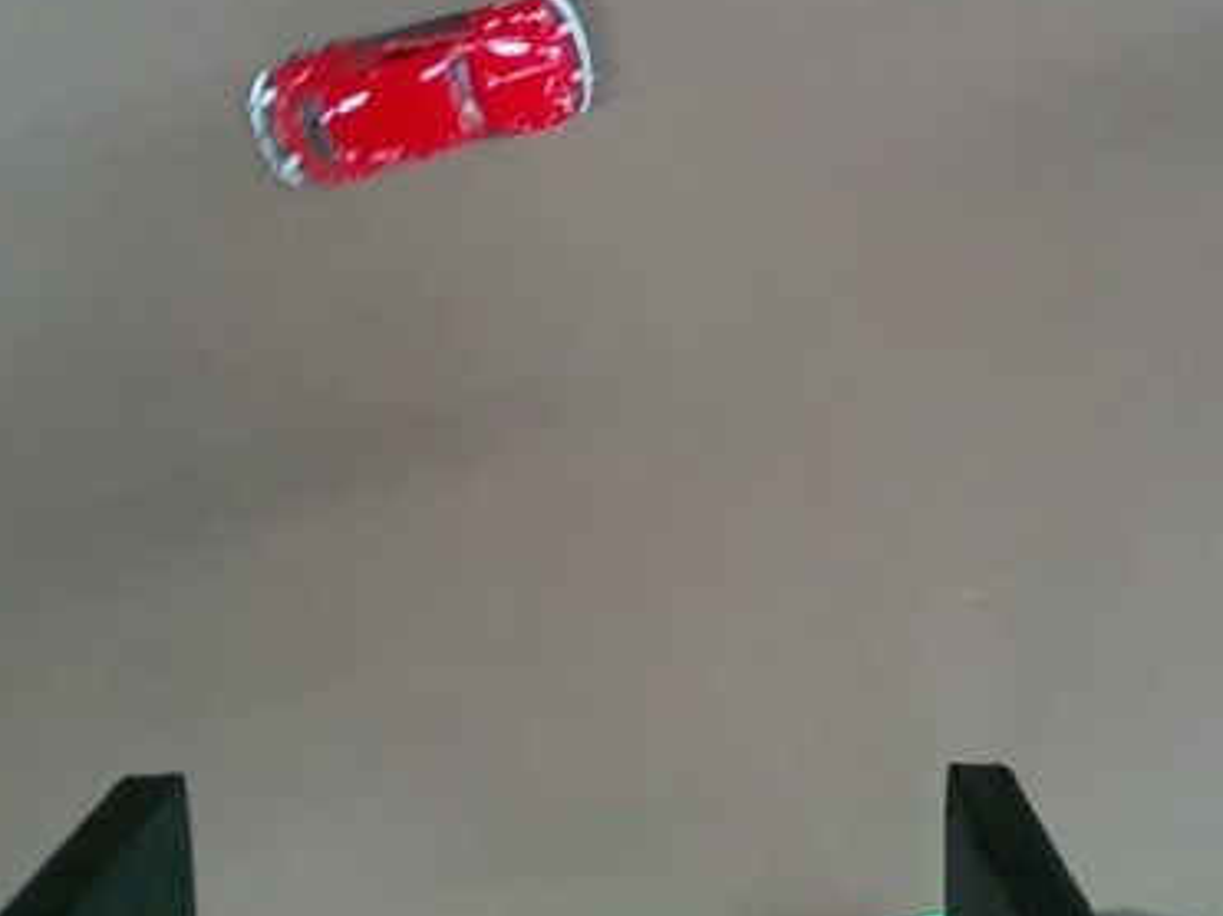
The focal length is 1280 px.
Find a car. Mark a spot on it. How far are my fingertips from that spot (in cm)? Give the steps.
Where the fingertips would meet: at (576, 793), depth ~ 16.4 cm
Car: at (341, 113), depth ~ 43.0 cm
Forward = object depth - fingertip depth = 43.0 - 16.4 = 26.6 cm
Right of the fingertips ~ -9.6 cm
Down from the fingertips ~ -12.9 cm
Total distance = sqrt(forward**2 + right**2 + down**2) = sqrt(26.6**2 + (-9.6)**2 + (-12.9)**2) = 31.1 cm
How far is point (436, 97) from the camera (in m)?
0.43
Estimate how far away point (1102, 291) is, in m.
0.51
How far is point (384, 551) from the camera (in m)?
0.52
